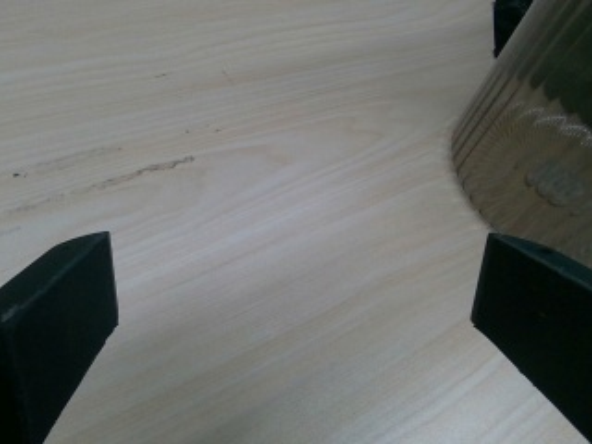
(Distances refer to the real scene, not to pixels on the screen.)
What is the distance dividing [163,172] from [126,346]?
0.341 ft

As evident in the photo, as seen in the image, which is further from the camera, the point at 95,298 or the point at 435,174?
the point at 435,174

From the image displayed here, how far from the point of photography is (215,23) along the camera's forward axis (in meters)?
0.332

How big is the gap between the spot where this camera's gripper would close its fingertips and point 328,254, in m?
0.115

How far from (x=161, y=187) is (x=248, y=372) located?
0.375ft

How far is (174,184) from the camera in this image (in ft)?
0.757

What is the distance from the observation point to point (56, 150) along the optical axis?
225mm

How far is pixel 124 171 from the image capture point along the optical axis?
0.746ft

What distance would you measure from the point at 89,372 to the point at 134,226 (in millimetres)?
77

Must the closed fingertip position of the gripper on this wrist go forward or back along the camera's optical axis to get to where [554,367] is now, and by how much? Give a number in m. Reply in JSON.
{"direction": "back", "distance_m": 0.036}

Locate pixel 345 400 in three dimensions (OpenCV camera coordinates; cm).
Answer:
(2.2, 8.1, 18.5)

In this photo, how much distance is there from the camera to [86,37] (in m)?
0.287

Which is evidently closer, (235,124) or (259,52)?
(235,124)

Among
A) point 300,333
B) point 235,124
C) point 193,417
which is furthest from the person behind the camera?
point 235,124

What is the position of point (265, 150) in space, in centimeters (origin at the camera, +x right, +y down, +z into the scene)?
(-2.0, -4.6, 26.1)

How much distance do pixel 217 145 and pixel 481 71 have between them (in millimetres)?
262

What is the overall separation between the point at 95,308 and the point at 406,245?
19.4cm

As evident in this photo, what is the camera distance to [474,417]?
0.639ft

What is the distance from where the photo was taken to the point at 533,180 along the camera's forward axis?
0.228m

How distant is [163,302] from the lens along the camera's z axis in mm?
190

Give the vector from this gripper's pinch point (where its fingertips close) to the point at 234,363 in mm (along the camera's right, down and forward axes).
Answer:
(-28, 57, 68)

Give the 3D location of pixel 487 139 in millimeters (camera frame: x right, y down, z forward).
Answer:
(114, -49, 252)

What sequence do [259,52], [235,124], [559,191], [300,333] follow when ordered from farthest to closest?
[259,52] → [235,124] → [559,191] → [300,333]

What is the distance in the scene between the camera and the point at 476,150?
10.32 inches

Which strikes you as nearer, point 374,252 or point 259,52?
point 374,252

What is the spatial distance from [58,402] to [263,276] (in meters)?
0.145

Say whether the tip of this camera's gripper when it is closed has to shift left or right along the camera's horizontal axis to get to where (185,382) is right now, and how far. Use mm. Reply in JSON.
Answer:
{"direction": "left", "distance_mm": 48}
